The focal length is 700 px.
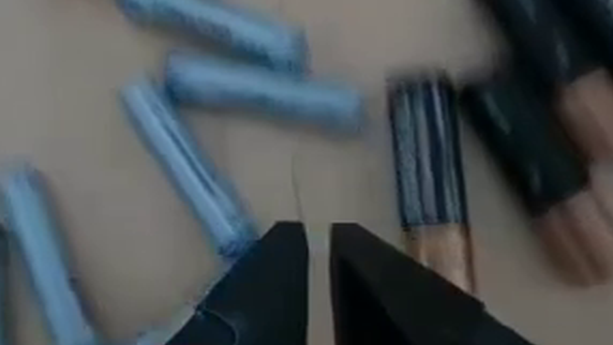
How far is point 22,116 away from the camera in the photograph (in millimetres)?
159

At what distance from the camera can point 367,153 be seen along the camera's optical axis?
15.6 cm

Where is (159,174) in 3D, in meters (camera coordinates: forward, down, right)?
(0.156, 0.000, -0.033)

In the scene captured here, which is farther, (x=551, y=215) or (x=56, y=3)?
(x=56, y=3)

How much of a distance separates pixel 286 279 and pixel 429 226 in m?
0.064

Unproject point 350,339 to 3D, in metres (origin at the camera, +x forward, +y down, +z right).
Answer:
(0.098, 0.023, 0.006)

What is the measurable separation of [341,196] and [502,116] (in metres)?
0.037

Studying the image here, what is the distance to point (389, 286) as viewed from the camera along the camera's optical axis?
0.084m

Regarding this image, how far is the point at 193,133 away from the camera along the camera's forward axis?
0.157 metres

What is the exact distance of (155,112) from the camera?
15.1 centimetres

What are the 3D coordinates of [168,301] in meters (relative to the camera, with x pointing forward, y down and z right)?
(0.151, 0.028, -0.030)

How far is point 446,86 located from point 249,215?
5.0cm

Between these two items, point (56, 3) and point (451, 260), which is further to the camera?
point (56, 3)

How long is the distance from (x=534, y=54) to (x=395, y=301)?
85mm

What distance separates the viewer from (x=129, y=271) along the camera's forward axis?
152 mm

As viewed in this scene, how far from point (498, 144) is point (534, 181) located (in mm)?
10

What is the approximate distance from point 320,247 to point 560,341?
5.2 centimetres

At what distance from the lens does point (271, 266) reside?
3.45 inches

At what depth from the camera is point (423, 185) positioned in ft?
0.472

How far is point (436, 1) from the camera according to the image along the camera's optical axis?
161 millimetres
